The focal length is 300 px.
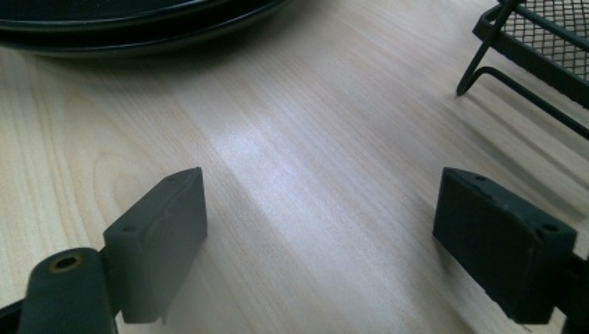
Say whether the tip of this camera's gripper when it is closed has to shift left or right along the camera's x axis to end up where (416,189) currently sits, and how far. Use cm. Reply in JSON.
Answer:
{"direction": "right", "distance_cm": 3.5}

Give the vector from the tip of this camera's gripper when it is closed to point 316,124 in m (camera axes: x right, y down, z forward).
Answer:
(0.000, -0.023, 0.011)

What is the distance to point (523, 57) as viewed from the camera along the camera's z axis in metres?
0.099

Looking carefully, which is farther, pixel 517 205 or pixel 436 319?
pixel 436 319

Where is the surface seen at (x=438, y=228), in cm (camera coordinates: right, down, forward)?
(4.5, 1.9, 9.4)

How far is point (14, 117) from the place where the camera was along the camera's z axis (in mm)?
127

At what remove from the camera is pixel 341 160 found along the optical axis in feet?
0.376

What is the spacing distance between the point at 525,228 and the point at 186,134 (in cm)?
11.2

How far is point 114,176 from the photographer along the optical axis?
112mm

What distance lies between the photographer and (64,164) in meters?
0.115

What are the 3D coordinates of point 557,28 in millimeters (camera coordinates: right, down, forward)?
(77, -40, 88)

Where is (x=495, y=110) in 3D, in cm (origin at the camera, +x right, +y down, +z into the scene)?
(8.4, -2.3, 12.5)

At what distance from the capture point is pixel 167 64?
0.141 m

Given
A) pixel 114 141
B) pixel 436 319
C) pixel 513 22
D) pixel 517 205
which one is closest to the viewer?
pixel 517 205

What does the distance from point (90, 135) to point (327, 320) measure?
0.114 meters

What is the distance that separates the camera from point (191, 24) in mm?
112

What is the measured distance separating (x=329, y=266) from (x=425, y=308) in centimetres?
3.0

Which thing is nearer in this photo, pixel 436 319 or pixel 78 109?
pixel 436 319

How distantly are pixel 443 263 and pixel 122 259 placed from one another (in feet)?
0.296

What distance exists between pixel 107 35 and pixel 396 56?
0.120 m

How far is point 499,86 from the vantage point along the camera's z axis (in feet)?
0.433

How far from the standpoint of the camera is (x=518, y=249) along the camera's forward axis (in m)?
0.062

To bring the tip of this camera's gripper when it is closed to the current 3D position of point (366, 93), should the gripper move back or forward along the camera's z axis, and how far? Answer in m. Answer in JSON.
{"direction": "forward", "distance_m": 0.018}

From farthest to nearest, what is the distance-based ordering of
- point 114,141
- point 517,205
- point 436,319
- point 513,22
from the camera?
point 513,22 > point 114,141 > point 436,319 > point 517,205

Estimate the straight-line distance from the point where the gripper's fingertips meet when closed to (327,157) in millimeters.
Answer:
11
